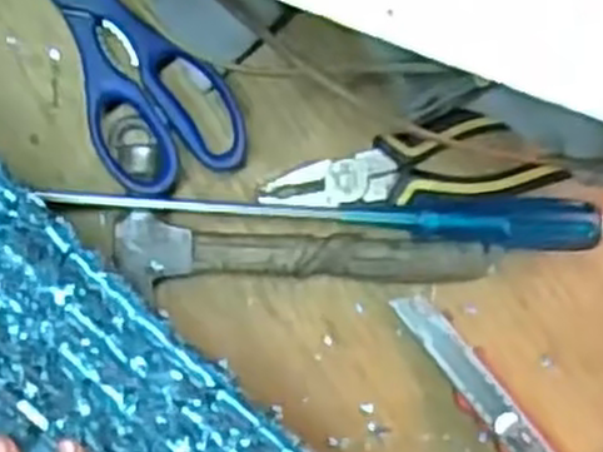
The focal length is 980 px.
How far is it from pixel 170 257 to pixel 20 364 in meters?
0.089

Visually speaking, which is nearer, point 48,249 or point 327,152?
point 48,249

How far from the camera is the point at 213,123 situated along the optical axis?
0.512 metres

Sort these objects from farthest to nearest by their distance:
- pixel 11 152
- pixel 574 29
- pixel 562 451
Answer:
pixel 562 451 → pixel 11 152 → pixel 574 29

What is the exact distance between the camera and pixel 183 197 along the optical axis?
1.687 feet

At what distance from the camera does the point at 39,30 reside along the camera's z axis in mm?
500

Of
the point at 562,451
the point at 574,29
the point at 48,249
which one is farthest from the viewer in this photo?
the point at 562,451

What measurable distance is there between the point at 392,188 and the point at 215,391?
0.140 m

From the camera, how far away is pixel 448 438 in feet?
1.795

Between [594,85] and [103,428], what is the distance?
0.285 meters

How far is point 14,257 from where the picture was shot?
44.5 cm

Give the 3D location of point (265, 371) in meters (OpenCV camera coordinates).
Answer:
(-0.020, 0.080, 0.537)

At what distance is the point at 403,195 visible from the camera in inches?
20.27

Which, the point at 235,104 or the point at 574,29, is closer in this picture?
the point at 574,29

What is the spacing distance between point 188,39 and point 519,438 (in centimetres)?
27.8

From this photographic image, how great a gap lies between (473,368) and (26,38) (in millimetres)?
292

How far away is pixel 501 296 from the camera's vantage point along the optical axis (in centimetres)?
54.6

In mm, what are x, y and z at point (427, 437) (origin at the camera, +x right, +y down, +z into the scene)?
(70, 118, 543)

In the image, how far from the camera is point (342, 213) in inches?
19.89

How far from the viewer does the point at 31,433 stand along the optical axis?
47.4cm

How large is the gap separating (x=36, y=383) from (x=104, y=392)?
3.3cm

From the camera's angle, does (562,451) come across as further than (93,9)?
Yes

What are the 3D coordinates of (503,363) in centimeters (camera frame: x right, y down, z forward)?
(11.3, 7.7, 54.8)
